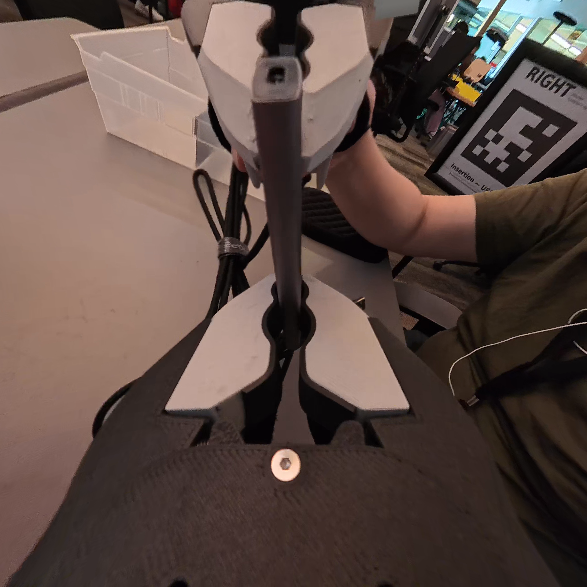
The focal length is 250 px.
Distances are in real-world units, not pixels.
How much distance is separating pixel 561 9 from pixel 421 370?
7.94 metres

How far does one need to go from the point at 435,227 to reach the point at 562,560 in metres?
0.41

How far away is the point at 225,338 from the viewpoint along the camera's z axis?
86mm

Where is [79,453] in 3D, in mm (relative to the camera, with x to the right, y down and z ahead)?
(-142, 107, 164)

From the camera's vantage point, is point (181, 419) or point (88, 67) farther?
point (88, 67)

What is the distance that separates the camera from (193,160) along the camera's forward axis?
368 millimetres

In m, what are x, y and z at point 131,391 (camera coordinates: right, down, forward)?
(-0.045, 0.027, 0.068)

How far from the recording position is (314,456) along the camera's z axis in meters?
0.05

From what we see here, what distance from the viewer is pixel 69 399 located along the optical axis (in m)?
0.18

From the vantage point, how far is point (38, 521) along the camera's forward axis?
142mm

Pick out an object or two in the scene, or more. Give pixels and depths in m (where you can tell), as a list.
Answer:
- grey table [95, 254]: 0.248 m
- black usb-c cable [230, 251]
- long dark grey hub [281, 190]: 0.060 m
- white bin [136, 95]: 0.311 m

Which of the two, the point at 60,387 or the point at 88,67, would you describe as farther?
the point at 88,67

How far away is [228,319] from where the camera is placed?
9.4 cm

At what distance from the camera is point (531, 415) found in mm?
279

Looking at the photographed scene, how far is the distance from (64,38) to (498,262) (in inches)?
34.47

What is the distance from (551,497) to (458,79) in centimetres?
511.1

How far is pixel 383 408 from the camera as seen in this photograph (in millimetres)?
64

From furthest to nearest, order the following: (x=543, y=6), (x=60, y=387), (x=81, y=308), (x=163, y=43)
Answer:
1. (x=543, y=6)
2. (x=163, y=43)
3. (x=81, y=308)
4. (x=60, y=387)
